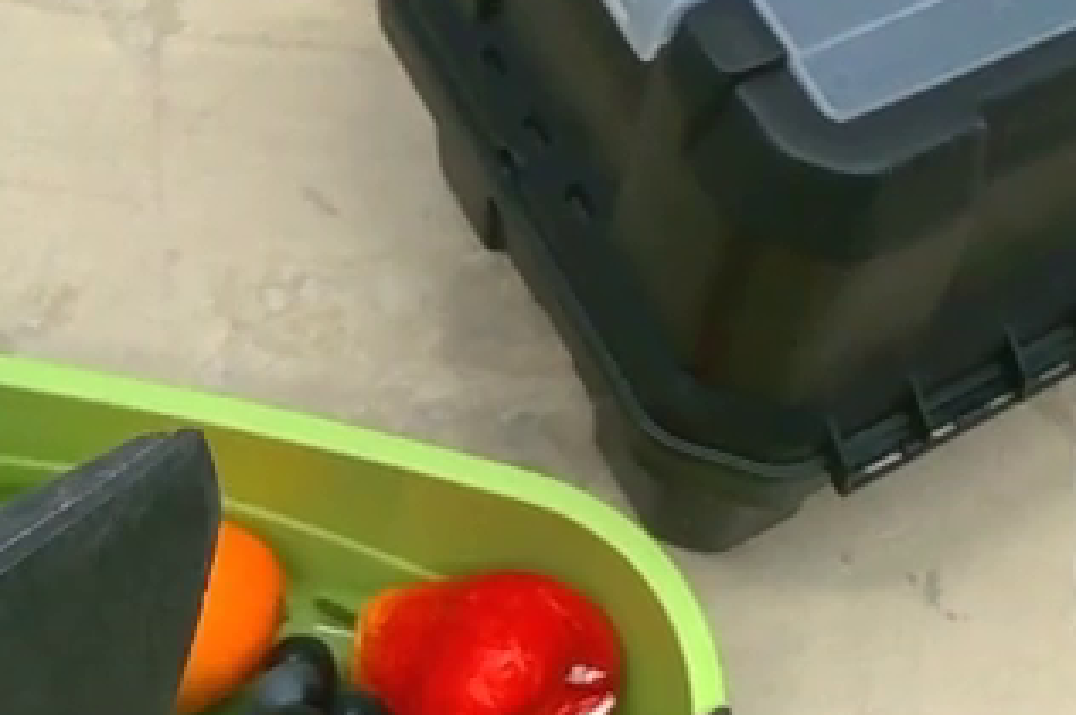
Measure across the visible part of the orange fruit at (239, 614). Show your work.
True size ≈ 4.2 cm
Endpoints: (217, 701), (259, 540)
Size in pixels = √((259 - 217)² + (701 - 540)²) = 166 px
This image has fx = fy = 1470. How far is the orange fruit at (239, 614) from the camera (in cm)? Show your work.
Distance from the camera = focal length · true size / size in pixels = 1470 · 4.2 / 166 = 37.2 cm
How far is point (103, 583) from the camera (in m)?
0.121
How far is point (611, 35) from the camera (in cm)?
32.0
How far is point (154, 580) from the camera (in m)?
0.132
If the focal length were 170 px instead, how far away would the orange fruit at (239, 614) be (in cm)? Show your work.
Distance from the camera = focal length · true size / size in pixels = 170 · 4.2 / 166 = 4.3 cm
